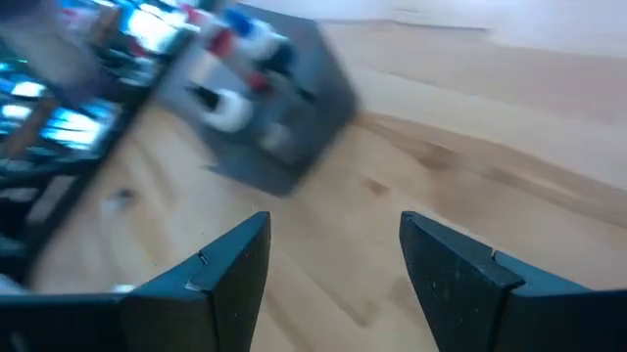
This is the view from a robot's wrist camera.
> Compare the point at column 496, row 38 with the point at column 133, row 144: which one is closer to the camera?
point at column 496, row 38
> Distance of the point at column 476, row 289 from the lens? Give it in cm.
6.8
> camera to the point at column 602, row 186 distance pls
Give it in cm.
16.4
